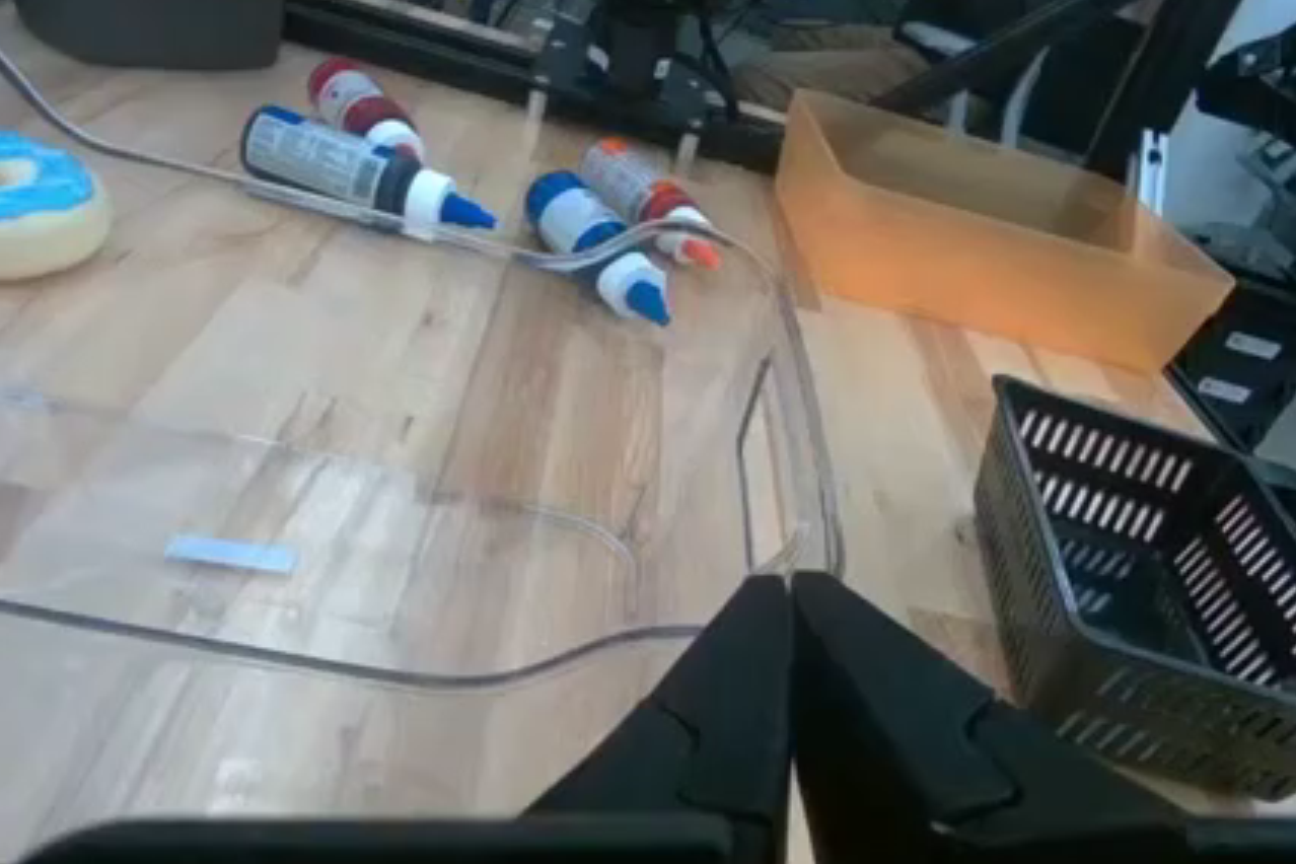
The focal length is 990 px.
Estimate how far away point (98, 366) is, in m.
0.332
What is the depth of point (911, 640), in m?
0.087
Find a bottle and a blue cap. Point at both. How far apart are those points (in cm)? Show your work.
Bottle: pixel (296, 153), depth ≈ 46.0 cm
Blue cap: pixel (466, 214), depth ≈ 47.5 cm
Difference in the image plane ≈ 8.1 cm
Depth difference = 47.5 - 46.0 = 1.5 cm
Straight-line distance = √(difference in the image plane² + depth difference²) = √(8.1² + 1.5²) = 8.2 cm
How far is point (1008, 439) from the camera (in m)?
0.367
